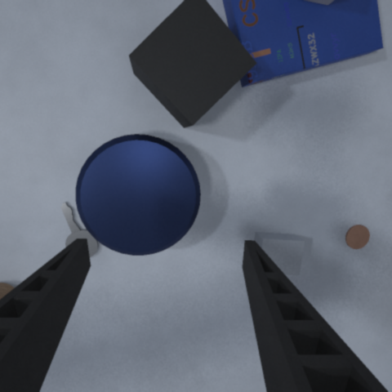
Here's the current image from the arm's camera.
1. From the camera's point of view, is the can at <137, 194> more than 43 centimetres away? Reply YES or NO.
NO
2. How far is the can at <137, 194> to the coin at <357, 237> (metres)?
about 0.197 metres
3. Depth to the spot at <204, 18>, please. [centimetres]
about 18.0 centimetres
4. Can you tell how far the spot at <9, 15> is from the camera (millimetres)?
about 212 millimetres
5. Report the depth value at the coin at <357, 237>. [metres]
about 0.279 metres
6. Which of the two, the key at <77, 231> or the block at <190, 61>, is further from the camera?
the key
